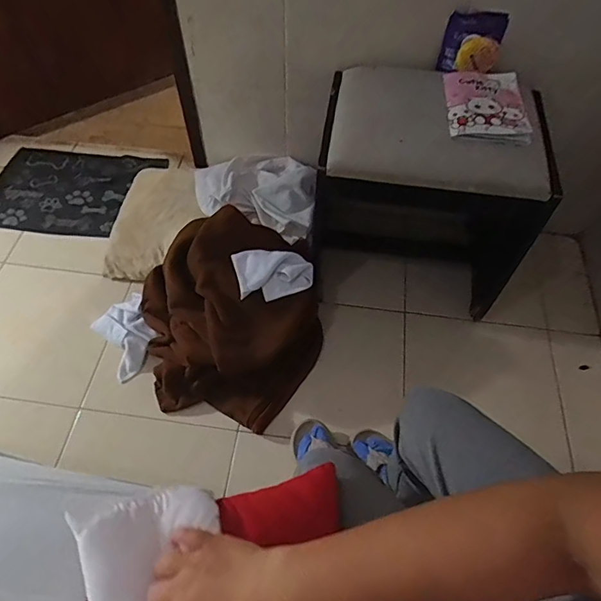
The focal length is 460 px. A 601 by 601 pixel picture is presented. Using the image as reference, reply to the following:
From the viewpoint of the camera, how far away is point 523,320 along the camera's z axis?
128.4 cm

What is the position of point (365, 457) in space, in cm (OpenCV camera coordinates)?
(14.2, 34.1, 100.2)

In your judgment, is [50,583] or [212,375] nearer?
[50,583]

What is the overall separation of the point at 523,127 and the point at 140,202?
1.028m

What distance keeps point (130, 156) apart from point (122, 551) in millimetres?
1435

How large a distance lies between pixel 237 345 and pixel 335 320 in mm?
322

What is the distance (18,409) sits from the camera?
1127 mm

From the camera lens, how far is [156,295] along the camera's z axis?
47.62 inches

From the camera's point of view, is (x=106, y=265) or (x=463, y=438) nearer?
(x=463, y=438)

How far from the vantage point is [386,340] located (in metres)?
1.303

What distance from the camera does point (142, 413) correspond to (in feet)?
3.714

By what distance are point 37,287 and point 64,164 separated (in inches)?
19.47

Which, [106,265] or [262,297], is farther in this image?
[106,265]

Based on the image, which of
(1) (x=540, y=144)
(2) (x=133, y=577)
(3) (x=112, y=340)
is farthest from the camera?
(3) (x=112, y=340)

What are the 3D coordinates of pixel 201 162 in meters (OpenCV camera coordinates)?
(-0.304, -0.425, 1.422)

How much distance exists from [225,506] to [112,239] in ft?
3.404

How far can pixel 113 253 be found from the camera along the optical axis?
1.310 m

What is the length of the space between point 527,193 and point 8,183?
154.0 cm

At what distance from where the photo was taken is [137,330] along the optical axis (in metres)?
1.214

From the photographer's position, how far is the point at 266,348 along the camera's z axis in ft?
3.584

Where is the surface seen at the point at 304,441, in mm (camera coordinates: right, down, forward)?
(9, 312, 1019)

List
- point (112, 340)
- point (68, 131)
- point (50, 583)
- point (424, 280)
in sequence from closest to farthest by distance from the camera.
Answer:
1. point (50, 583)
2. point (112, 340)
3. point (424, 280)
4. point (68, 131)

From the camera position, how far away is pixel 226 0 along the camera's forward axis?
3.392 feet
